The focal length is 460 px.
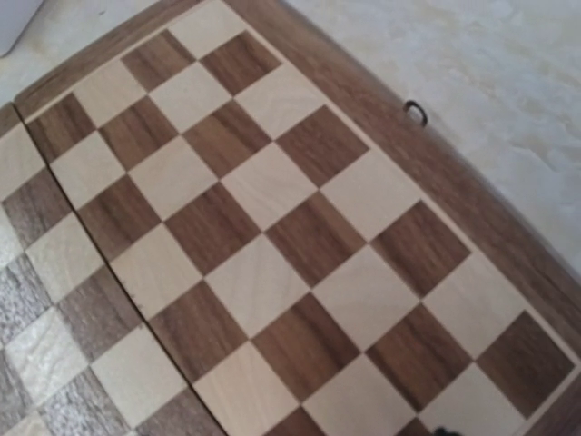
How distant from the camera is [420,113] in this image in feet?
0.76

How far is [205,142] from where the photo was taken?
0.667 feet

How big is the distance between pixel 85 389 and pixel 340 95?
0.17 metres

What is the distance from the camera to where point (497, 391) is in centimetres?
15.9

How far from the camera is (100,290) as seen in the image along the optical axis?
182mm

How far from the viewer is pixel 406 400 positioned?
16.0 cm

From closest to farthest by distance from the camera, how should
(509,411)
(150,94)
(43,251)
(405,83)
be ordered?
(509,411) < (43,251) < (150,94) < (405,83)

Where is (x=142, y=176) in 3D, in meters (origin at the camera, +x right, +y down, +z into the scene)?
(-0.064, -0.018, 0.199)

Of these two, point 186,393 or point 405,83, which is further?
point 405,83

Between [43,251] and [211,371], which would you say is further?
[43,251]

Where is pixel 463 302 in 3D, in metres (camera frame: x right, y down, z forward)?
(0.069, 0.033, 0.172)

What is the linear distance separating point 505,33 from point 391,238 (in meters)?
0.16

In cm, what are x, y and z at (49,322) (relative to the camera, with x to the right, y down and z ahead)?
(-9.9, 4.3, 17.8)

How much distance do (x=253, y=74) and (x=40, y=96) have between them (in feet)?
0.37

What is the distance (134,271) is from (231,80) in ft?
0.33

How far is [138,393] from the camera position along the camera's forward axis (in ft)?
0.55

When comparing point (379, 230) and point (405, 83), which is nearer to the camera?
point (379, 230)

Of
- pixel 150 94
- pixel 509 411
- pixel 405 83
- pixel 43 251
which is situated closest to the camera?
pixel 509 411

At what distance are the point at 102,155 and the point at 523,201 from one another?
0.662 ft

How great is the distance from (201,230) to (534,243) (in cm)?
13.8

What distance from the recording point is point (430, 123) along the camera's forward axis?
0.23 meters

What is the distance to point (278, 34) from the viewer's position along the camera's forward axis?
0.22 m

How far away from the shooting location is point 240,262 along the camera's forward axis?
0.599 ft
